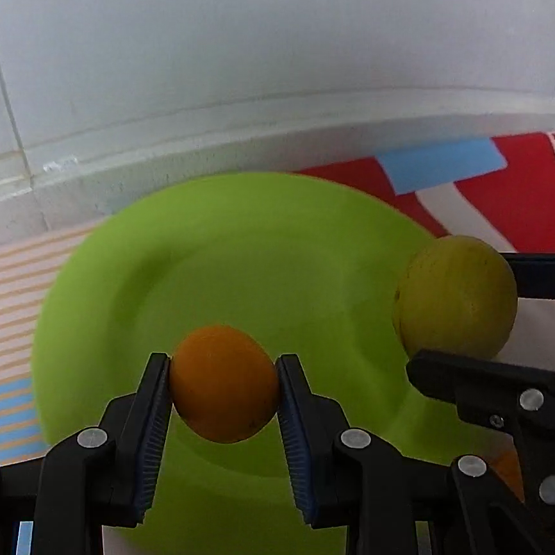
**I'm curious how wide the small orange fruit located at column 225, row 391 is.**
3.2 cm

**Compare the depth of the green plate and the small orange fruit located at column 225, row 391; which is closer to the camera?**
the small orange fruit

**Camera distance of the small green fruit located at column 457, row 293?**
10.6 cm

